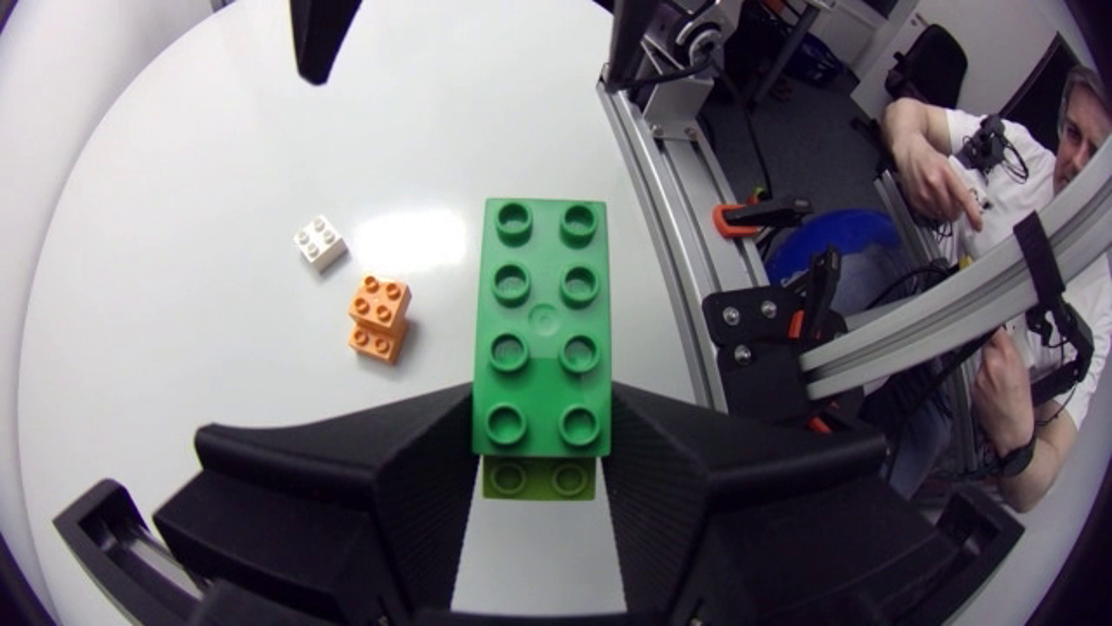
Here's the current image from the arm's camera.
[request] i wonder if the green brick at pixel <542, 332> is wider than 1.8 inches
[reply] No.
